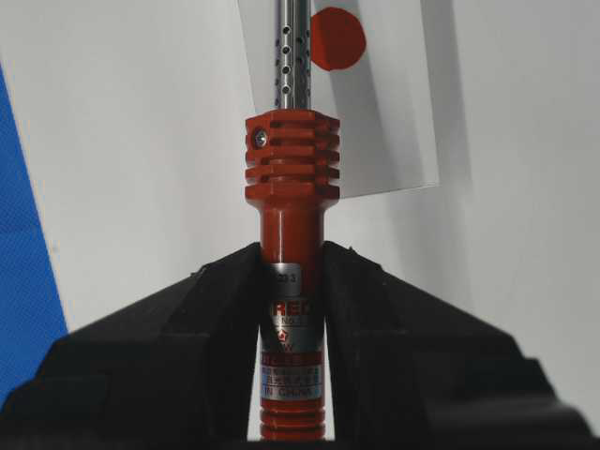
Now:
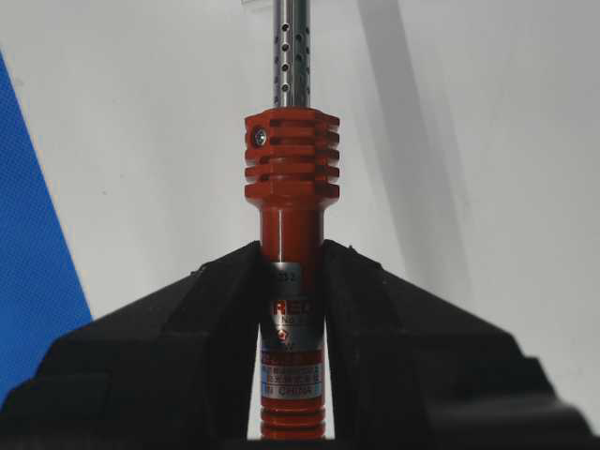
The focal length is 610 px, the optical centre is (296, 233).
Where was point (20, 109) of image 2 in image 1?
[52, 268]
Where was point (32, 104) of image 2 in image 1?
[64, 265]
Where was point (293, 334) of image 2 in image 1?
moved
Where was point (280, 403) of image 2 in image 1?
moved
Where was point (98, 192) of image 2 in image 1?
hidden
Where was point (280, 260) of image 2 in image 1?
moved
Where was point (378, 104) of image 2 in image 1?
hidden
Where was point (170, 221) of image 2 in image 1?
hidden
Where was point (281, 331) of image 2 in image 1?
moved
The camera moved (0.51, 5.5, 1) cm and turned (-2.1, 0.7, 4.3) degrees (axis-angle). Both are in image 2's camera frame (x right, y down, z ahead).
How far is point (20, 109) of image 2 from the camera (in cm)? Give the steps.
Same point in image 1: (52, 268)
Lens distortion: small
With the camera's turn undone = (52, 268) rotated by (2.1, -0.7, -4.3) degrees = (46, 264)
Parallax in y = 264 − 109 = 155 px
Pixels from centre = 264 − 233 = 31 px
Depth = (focal length × move down − pixels from centre × move ahead) / parallax = (610 × 5.5 − 31 × 1) / 155 = (3355 − 31) / 155 = 3324 / 155 = 21.4 cm
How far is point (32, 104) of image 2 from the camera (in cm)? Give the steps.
Same point in image 1: (64, 265)
Lens distortion: small
With the camera's turn undone = (64, 265) rotated by (2.1, -0.7, -4.3) degrees = (58, 260)
Parallax in y = 260 − 104 = 156 px
Pixels from centre = 260 − 233 = 27 px
Depth = (focal length × move down − pixels from centre × move ahead) / parallax = (610 × 5.5 − 27 × 1) / 156 = (3355 − 27) / 156 = 3328 / 156 = 21.3 cm
